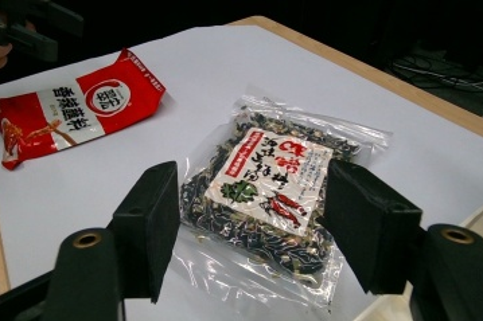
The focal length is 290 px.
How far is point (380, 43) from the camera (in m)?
1.49
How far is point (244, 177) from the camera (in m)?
0.30
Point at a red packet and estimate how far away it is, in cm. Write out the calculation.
Location: (51, 118)
Edge pixels: (0, 132), (156, 78)
Apparent size = √((156 - 0)² + (132 - 78)²) = 165 px
Actual size ≈ 20.7 cm
Depth = focal length · actual size / apparent size = 290 · 20.7 / 165 = 36.4 cm
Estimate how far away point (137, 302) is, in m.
0.23
